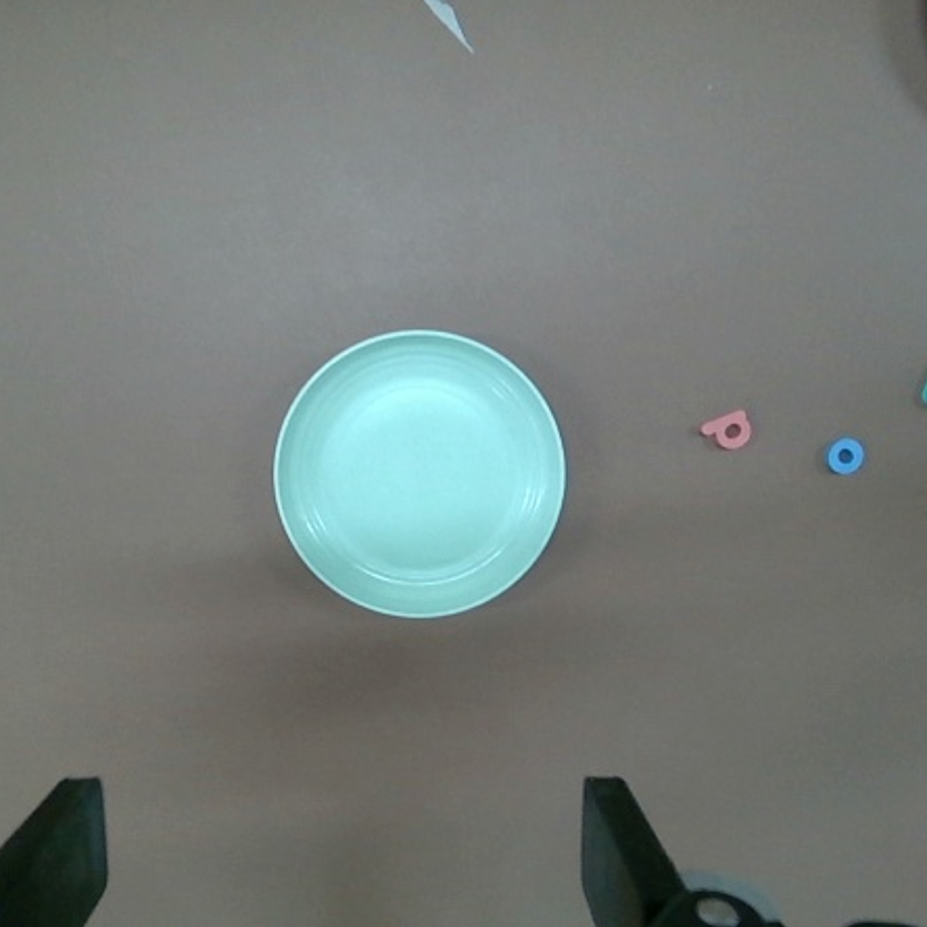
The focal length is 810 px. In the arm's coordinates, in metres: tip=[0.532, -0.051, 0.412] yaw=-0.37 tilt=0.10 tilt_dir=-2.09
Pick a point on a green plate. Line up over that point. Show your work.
Green plate: at (420, 468)
Going straight down, the gripper lands at: (390, 469)
Offset right in the image ≈ 0.022 m
Offset up in the image ≈ 0.000 m
Image right, in the arm's axes = (cos(yaw), sin(yaw)) = (cos(-0.37), sin(-0.37)) = (0.932, -0.362)
Image up, in the arm's axes = (-sin(yaw), cos(yaw)) = (0.362, 0.932)
Move = offset right × image right + offset up × image up = 0.022 × (0.932, -0.362) + 0.000 × (0.362, 0.932) = (0.021, -0.008) m
Goal = tip + move = (0.532, -0.051) + (0.021, -0.008) = (0.553, -0.059) m
Length of the move = √(0.021² + (-0.008)²) = 0.022 m
Already lined up (within 0.02 m)? 0.022 ≥ 0.02, so no
